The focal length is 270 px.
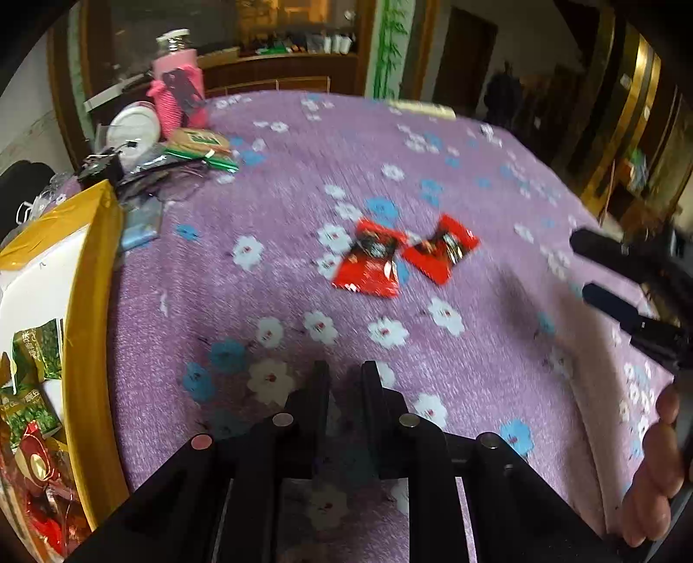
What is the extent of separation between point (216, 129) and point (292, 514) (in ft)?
1.438

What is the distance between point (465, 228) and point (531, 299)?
8.5 centimetres

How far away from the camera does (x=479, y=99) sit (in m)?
3.138

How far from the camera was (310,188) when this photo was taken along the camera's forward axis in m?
0.219

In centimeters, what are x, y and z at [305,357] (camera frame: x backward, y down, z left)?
(-13.3, 3.0, 1.9)

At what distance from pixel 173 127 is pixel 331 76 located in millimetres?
819

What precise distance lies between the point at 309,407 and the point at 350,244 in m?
0.123

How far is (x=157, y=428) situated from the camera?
102 millimetres

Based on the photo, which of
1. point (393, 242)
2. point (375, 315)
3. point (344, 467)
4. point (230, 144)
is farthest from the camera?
point (230, 144)

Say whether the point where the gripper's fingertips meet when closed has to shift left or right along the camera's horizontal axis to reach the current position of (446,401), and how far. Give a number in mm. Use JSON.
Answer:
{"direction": "right", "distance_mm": 55}

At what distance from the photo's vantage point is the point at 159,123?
250mm

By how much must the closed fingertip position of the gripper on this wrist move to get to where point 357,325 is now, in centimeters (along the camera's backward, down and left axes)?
(-1.7, -2.0, -0.9)

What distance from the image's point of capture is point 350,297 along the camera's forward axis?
158 millimetres

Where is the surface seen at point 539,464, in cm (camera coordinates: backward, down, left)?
(-10.2, 9.8, -11.7)

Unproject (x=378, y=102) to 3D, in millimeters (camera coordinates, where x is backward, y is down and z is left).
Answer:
(-405, -376, -69)

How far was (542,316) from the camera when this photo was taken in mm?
165

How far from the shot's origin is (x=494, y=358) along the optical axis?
14.2 cm

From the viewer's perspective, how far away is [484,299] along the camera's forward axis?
16.7 cm

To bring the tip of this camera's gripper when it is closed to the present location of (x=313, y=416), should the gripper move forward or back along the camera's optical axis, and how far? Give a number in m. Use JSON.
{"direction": "back", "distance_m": 0.050}

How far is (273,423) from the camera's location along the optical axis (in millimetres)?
75

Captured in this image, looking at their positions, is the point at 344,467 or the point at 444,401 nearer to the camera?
the point at 344,467

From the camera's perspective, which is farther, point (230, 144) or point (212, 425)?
point (230, 144)

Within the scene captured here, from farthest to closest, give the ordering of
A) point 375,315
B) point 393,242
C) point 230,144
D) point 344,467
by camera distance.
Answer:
1. point 230,144
2. point 393,242
3. point 375,315
4. point 344,467

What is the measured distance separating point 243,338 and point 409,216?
0.531 ft

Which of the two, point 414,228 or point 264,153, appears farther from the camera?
point 264,153

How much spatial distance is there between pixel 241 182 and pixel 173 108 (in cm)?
21.5

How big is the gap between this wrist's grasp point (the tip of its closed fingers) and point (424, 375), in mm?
45
